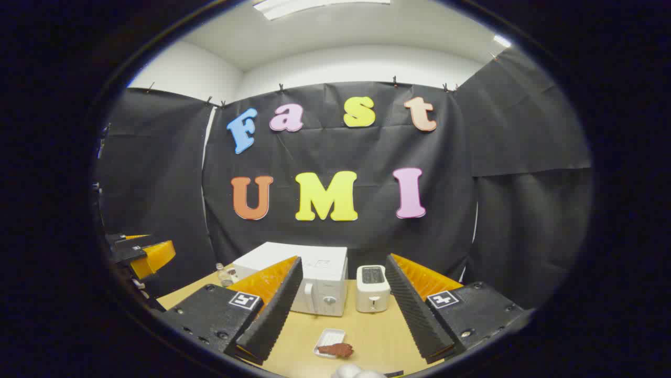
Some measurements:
How far into the scene is the surface at [336, 92], counting from the camera?
A: 190.5 cm
B: 97.0 cm
C: 49.4 cm
D: 25.2 cm

B

What depth does the camera see the surface at [375, 305] at?
A: 49.2 cm
B: 23.9 cm
C: 11.6 cm

A

Depth-wise, which is further back, the surface at [235, 259] or the surface at [352, 281]?
A: the surface at [352, 281]
B: the surface at [235, 259]

B

Distance from the surface at [347, 128] to the surface at [428, 191]?
A: 31.4 cm
B: 15.3 cm
C: 132.5 cm
D: 64.5 cm

D

From this vantage point, how far off is the surface at [428, 191]?
A: 189.0 cm
B: 88.0 cm

B

